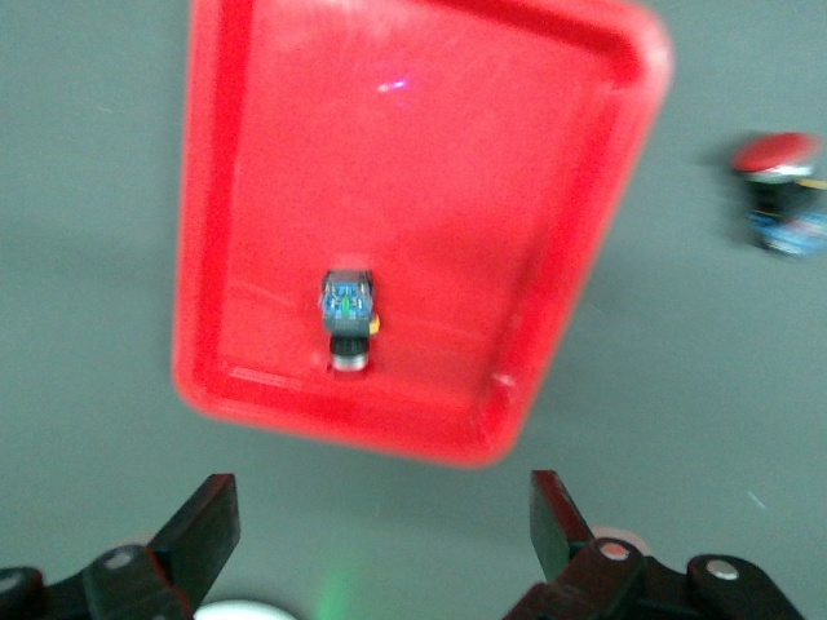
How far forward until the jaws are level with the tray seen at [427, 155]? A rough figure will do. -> About 18 cm along the axis.
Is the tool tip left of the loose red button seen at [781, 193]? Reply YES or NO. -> YES
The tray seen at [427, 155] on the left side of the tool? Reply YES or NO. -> NO
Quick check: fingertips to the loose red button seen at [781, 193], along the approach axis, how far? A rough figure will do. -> Still 17 cm.
